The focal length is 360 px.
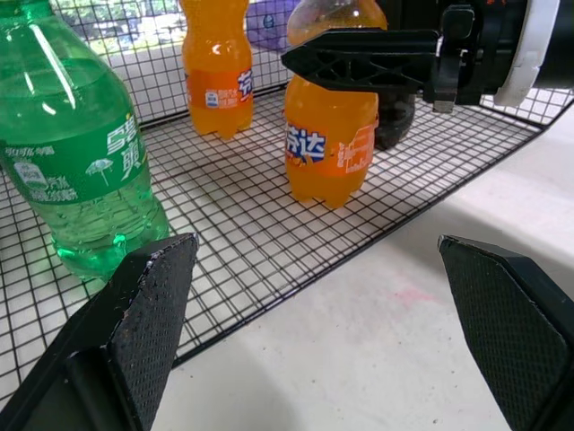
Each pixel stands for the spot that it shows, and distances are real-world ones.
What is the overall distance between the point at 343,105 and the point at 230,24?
0.476ft

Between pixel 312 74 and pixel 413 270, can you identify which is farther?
pixel 413 270

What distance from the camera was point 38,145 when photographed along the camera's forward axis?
0.141 m

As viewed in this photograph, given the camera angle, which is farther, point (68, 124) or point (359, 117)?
point (359, 117)

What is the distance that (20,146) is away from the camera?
142 mm

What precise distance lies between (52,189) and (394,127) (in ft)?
0.857

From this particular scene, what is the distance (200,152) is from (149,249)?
26.0 cm

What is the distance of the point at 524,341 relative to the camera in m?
0.067

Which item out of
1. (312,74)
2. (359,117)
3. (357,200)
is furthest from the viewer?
(357,200)

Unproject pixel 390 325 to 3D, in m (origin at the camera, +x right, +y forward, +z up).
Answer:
(0.055, 0.188, -0.058)

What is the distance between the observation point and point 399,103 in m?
0.299

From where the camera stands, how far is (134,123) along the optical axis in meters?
0.170

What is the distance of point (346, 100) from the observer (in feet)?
0.678

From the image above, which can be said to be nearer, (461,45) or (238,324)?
(461,45)

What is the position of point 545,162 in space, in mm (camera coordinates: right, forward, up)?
(230, 309, 49)

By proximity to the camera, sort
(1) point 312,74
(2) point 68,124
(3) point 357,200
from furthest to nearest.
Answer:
1. (3) point 357,200
2. (1) point 312,74
3. (2) point 68,124

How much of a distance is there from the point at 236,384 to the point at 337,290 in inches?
2.99

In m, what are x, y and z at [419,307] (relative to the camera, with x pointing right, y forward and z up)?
(0.074, 0.196, -0.050)

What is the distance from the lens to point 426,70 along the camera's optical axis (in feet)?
0.488

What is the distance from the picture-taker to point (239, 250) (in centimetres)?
23.2

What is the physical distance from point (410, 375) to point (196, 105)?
0.274m

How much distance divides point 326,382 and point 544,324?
12.3 cm

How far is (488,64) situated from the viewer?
15.3 centimetres
